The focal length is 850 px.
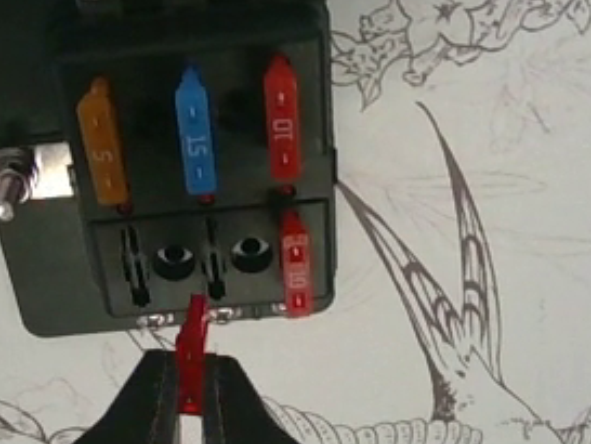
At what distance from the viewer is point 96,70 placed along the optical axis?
14.2cm

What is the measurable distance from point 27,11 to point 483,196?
100 mm

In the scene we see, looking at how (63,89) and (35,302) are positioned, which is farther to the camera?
(35,302)

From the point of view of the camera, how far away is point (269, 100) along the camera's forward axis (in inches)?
5.42

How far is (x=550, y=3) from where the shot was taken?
16.5 centimetres

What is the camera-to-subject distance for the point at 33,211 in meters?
0.170

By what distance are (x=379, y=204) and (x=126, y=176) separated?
60mm

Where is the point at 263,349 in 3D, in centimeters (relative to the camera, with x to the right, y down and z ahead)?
(-0.8, 3.1, 20.2)

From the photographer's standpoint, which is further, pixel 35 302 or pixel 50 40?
pixel 35 302

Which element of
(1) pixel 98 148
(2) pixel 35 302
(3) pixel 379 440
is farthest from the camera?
(3) pixel 379 440

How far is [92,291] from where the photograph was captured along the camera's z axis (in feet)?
0.600

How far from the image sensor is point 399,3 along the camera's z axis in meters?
0.162

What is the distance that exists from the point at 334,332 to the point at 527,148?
0.196ft

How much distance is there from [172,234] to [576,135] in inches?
3.36

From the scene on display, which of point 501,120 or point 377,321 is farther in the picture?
point 377,321

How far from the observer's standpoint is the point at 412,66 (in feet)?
0.554

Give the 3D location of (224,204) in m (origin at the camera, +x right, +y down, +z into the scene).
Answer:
(-0.013, -0.003, 0.157)

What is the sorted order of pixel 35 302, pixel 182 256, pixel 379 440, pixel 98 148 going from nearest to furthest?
pixel 98 148
pixel 182 256
pixel 35 302
pixel 379 440

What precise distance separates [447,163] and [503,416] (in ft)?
0.253

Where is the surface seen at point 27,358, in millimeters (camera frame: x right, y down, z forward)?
(-65, 33, 197)

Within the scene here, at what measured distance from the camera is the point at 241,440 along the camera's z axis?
0.321 feet

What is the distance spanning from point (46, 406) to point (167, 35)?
4.23 inches

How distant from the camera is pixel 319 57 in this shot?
0.145 metres
